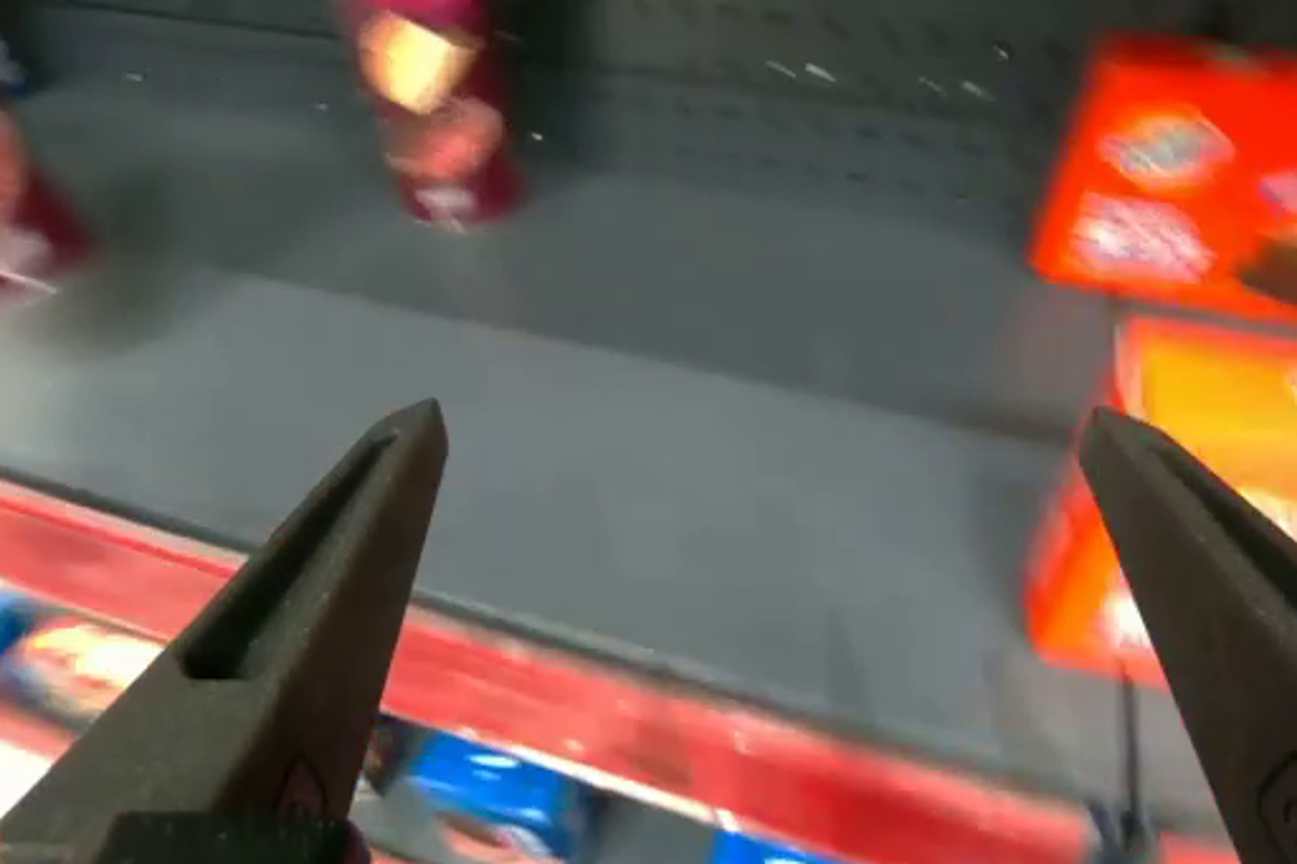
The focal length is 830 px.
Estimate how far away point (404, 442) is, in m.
0.109
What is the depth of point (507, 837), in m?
0.547
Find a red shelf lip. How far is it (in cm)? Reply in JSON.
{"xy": [908, 819], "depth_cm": 24.8}
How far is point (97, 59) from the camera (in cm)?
54.2
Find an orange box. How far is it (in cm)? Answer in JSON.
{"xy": [1290, 186], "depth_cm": 33.4}
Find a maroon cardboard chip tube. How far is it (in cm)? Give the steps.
Pixel: (429, 67)
Edge pixels: (379, 118), (503, 91)
Apparent size = √((503 − 379)² + (118 − 91)²) = 127 px
Physical size ≈ 6.2 cm
Depth = focal length × physical size ÷ apparent size = 830 × 6.2 ÷ 127 = 40.5 cm
